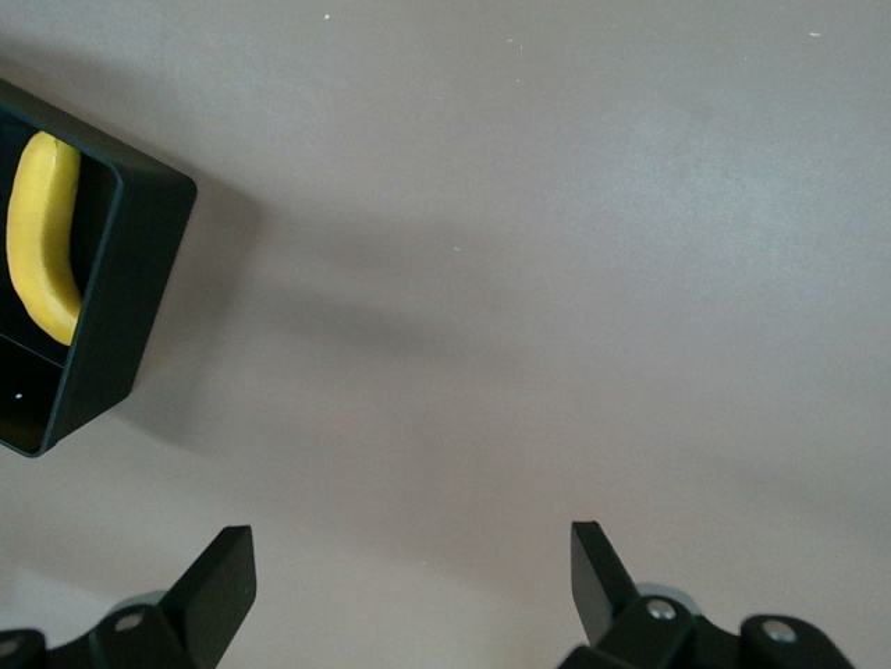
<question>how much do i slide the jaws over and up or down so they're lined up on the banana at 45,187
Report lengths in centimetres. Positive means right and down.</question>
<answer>[-29.8, -14.5]</answer>
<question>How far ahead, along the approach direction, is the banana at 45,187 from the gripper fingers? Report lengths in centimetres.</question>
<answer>26.9</answer>
